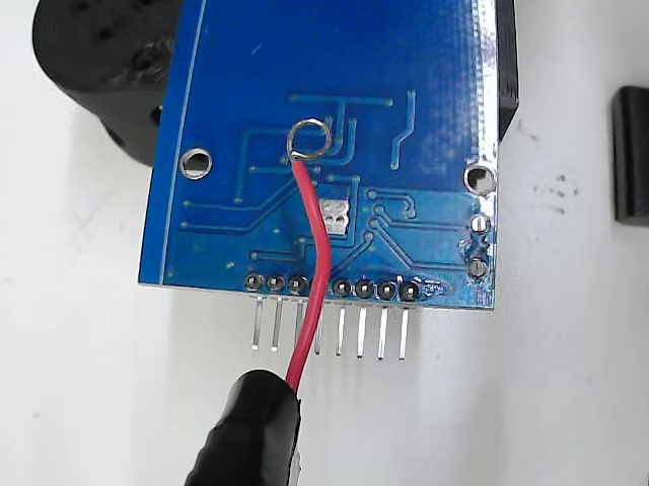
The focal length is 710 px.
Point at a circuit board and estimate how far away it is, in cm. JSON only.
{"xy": [405, 60], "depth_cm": 17.7}
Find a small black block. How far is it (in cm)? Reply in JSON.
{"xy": [631, 151], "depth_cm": 23.2}
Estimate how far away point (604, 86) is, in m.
0.253
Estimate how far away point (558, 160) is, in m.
0.248
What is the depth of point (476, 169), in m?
0.170
